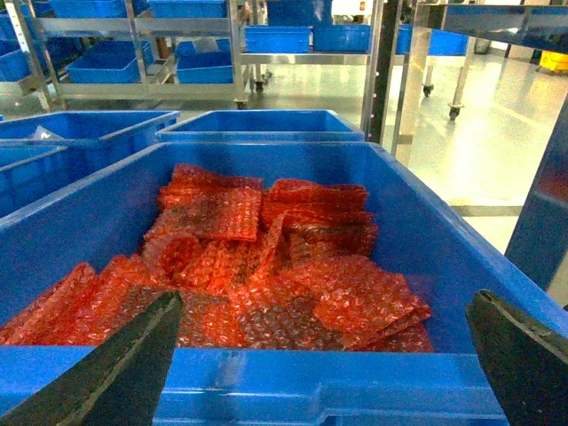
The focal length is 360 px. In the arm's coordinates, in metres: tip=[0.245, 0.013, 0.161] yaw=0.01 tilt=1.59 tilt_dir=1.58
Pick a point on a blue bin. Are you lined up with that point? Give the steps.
Blue bin: pixel (292, 382)
Going straight down, the gripper lands at: (316, 398)
Error right in the picture ≈ -0.008 m
Error up in the picture ≈ 0.005 m
Picture right, in the arm's axes = (cos(yaw), sin(yaw)) = (cos(0.01), sin(0.01)) = (1.000, 0.010)
Picture up, in the arm's axes = (-sin(yaw), cos(yaw)) = (-0.010, 1.000)
Move = error right × picture right + error up × picture up = -0.008 × (1.000, 0.010) + 0.005 × (-0.010, 1.000) = (-0.008, 0.005) m
New position = tip + move = (0.245, 0.013) + (-0.008, 0.005) = (0.237, 0.018) m
Length of the move = √((-0.008)² + 0.005²) = 0.009 m
Lined up (within 0.02 m)? 0.009 < 0.02, so yes
